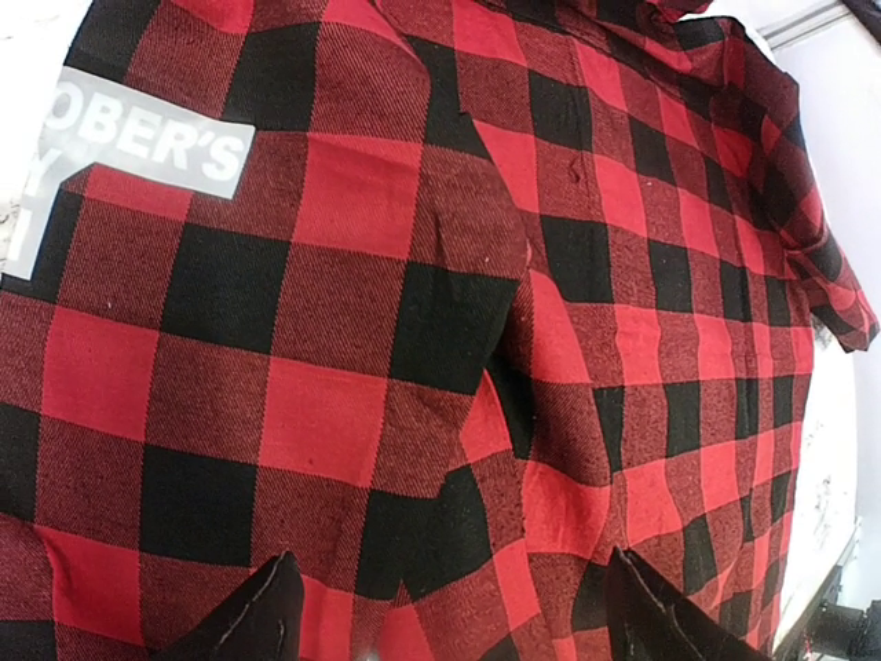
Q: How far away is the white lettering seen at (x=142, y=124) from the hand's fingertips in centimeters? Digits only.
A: 17.2
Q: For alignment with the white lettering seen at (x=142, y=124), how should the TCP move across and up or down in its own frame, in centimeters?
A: 10.9 left, 10.3 up
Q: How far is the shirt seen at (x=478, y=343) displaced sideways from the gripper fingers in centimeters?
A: 0.7 right
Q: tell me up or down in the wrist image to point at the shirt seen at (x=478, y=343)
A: up
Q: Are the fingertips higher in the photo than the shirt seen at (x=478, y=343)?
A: no
